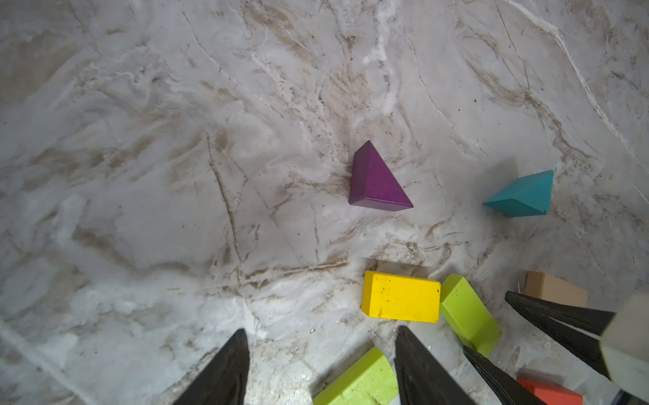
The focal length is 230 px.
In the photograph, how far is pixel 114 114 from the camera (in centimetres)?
15.4

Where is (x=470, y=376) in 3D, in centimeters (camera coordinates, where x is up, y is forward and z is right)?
(-13.6, 19.9, 12.9)

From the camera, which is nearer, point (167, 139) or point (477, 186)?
point (167, 139)

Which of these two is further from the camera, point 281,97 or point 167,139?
point 281,97

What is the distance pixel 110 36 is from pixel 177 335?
0.644ft

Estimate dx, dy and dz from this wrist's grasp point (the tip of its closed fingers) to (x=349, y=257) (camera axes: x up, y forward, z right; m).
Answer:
(0.015, 0.088, 0.022)

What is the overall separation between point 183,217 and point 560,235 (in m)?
0.357

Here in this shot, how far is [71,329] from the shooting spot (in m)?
0.138

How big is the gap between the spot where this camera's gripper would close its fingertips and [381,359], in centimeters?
9.8

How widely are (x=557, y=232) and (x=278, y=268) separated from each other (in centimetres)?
28.9

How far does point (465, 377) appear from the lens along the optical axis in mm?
197

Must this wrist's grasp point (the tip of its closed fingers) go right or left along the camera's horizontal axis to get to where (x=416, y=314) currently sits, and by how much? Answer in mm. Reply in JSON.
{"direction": "right", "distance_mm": 73}

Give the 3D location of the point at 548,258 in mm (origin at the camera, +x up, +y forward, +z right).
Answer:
(-47, 233, 231)

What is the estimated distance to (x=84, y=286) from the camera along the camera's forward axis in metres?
0.141

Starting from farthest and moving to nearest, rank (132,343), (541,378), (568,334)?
(541,378)
(568,334)
(132,343)

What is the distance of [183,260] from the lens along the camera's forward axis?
0.510 feet

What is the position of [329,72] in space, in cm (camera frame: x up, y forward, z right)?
(10.9, 19.4, 0.7)

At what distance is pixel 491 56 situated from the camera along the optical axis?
0.789 ft

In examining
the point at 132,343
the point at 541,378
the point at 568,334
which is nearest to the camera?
the point at 132,343

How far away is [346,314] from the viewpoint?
178 millimetres

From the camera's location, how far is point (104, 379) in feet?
0.457

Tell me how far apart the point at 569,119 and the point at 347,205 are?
0.287m

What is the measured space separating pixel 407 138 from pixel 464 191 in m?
0.073

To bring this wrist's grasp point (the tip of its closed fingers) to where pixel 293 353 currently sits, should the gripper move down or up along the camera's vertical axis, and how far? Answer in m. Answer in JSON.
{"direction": "down", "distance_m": 0.048}

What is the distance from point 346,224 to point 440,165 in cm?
10.7

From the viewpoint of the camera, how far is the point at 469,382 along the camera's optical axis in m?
0.198

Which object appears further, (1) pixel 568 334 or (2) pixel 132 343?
(1) pixel 568 334
